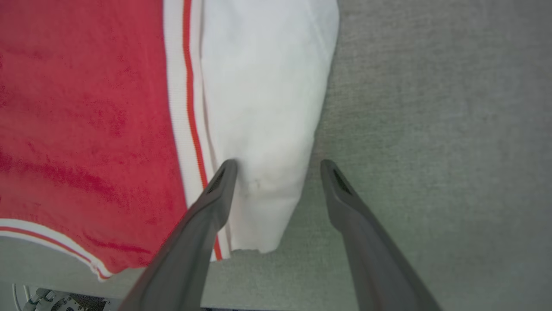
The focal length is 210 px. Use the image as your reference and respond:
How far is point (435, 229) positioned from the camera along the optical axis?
0.107 meters

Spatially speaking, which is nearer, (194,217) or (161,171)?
(194,217)

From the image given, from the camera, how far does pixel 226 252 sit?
13.0 cm

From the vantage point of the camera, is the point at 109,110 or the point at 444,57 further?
the point at 109,110

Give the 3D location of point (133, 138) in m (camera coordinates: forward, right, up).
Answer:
(0.123, -0.084, 0.009)

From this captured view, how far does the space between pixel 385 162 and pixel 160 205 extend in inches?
5.27

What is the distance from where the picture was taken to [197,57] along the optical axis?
0.106 metres

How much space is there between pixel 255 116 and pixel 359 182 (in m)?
0.065

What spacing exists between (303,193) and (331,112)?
46 millimetres

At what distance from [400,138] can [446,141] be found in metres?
0.021

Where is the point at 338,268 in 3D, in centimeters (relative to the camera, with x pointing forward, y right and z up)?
(12.3, 3.7, -6.8)

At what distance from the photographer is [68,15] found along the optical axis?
0.108m

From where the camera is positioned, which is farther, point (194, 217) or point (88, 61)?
point (88, 61)

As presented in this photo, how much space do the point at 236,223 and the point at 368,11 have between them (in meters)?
0.132

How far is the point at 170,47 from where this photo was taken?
0.348 ft

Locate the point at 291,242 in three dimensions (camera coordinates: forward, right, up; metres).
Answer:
(0.124, 0.010, -0.053)

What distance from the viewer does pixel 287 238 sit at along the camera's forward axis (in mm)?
124

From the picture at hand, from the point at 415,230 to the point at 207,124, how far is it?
4.93 inches

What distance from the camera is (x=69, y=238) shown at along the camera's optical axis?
0.453 ft

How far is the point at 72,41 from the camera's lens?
0.366 feet

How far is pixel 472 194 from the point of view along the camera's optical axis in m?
0.101
